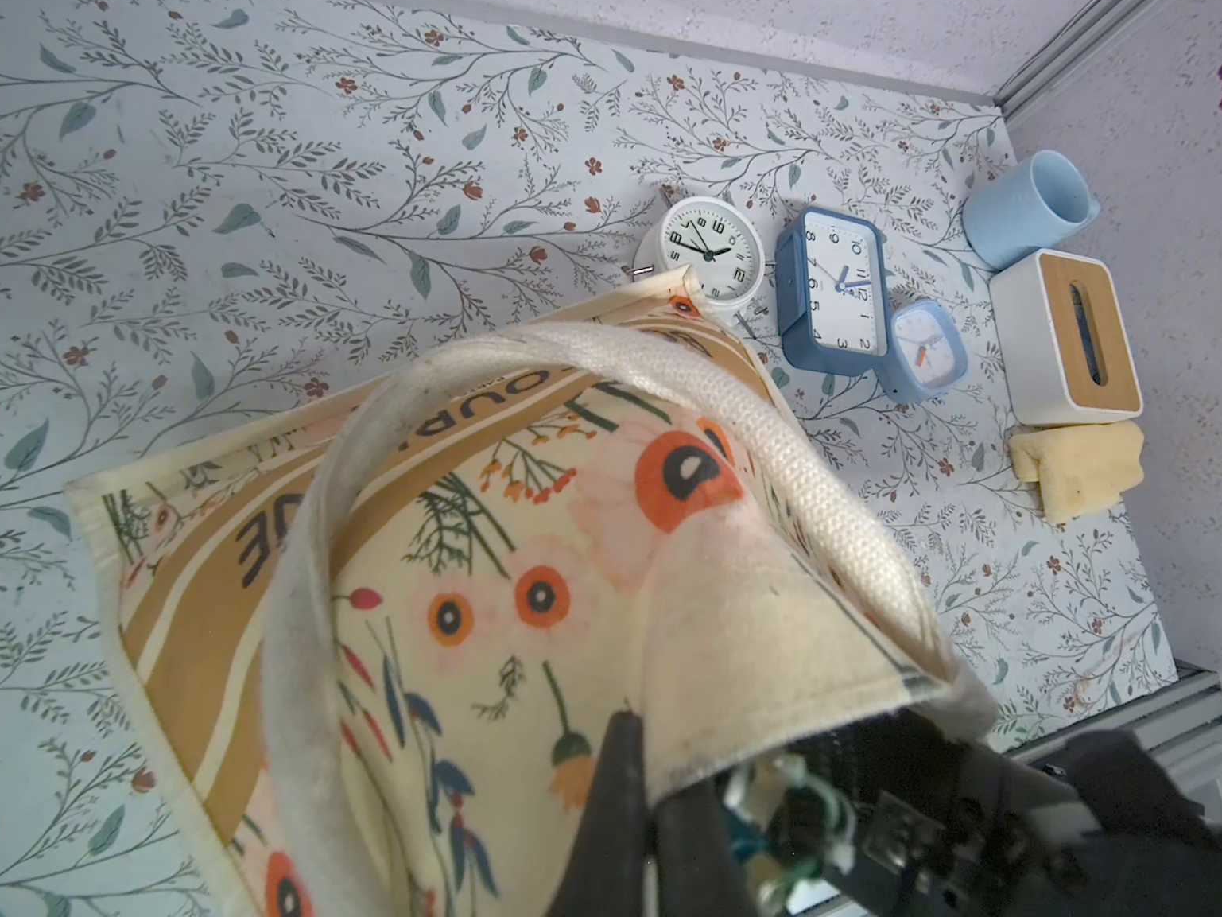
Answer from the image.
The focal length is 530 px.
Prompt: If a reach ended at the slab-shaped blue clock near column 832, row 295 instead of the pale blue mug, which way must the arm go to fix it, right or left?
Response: right

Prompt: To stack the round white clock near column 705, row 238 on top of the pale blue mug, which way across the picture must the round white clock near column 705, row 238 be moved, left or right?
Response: right

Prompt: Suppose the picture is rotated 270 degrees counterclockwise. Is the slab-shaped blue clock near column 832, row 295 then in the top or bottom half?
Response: bottom

